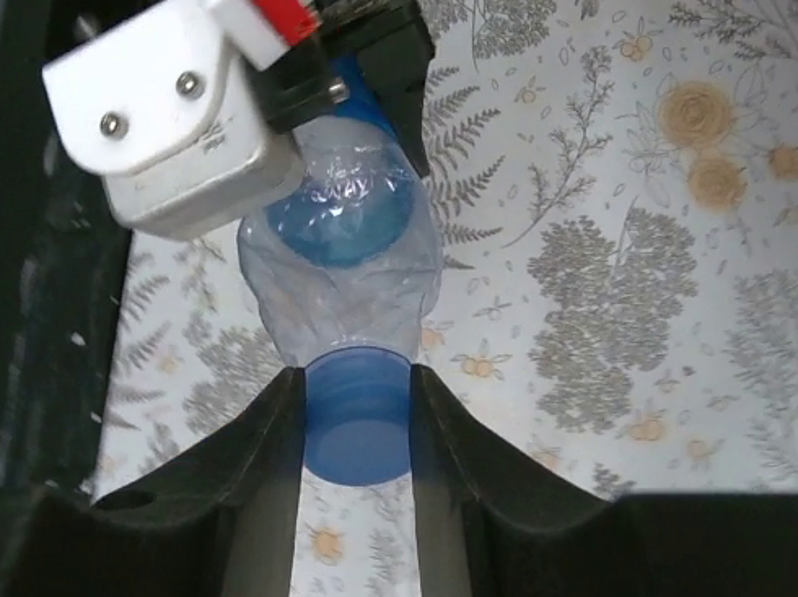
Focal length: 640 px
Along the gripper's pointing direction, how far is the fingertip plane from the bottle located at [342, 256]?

About 4.1 centimeters along the axis.

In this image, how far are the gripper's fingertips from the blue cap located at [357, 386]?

Close to 0.5 centimeters.

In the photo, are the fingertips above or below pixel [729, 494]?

In the photo, the fingertips are above pixel [729, 494].

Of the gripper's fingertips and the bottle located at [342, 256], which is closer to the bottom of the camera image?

The gripper's fingertips are nearer the bottom of the camera image than the bottle located at [342, 256].

